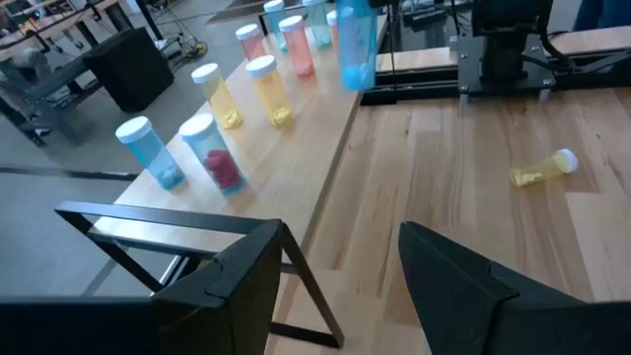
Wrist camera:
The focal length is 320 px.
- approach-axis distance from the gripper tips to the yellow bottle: 24 cm
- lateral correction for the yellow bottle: 24 cm to the right
